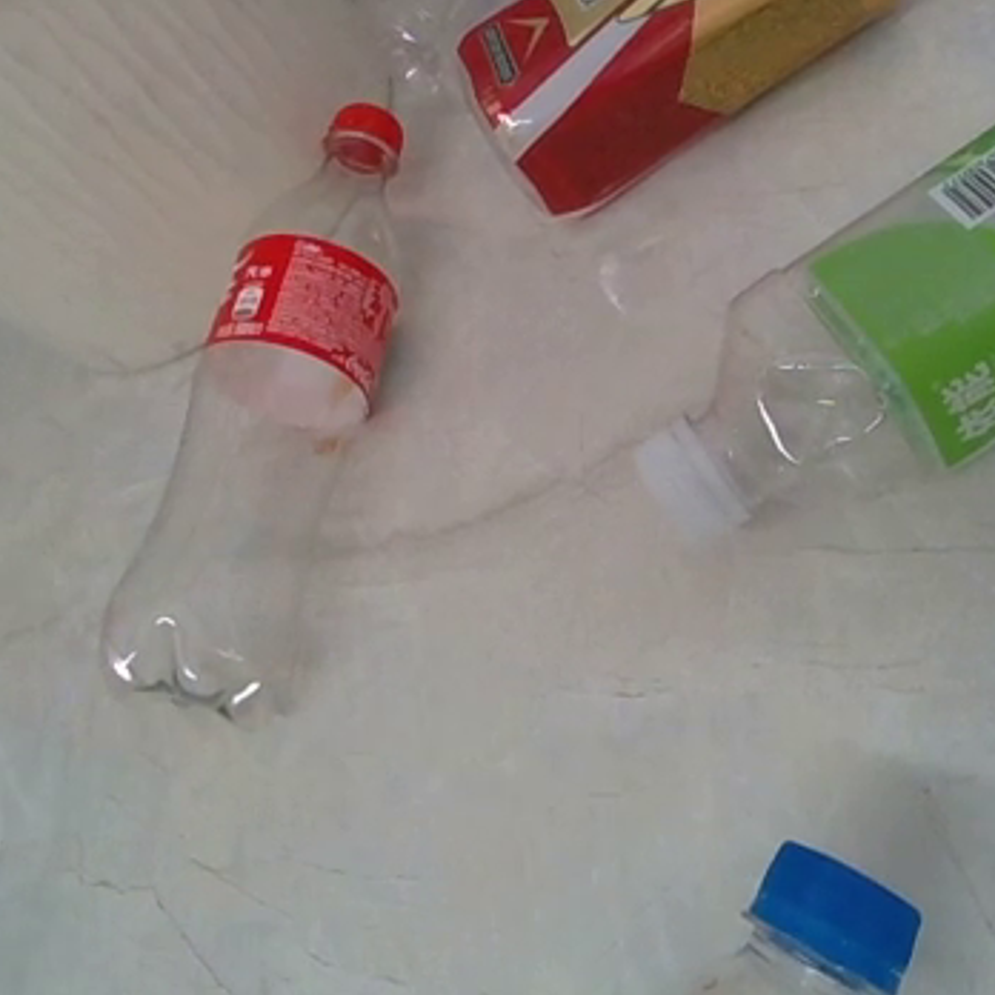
Query: If the slim red-label bottle at pixel (287, 413) and the blue-capped bottle at pixel (836, 913) were slid sideways until both sat on one line of sight from the camera, which would be hidden behind the other, the slim red-label bottle at pixel (287, 413) or the blue-capped bottle at pixel (836, 913)?
Result: the slim red-label bottle
Query: If an outpainting tool extended the scene outward past the slim red-label bottle at pixel (287, 413), away from the green-label bottle at pixel (959, 313), which border would grow, right or left?
Result: left
Query: Counting the blue-capped bottle at pixel (836, 913) and the slim red-label bottle at pixel (287, 413), how many lie further right in the image than the slim red-label bottle at pixel (287, 413): none or one?
Result: one
Query: From which side should air be blown at the green-label bottle at pixel (959, 313) to move it toward the photo's middle, right or left?
Result: right
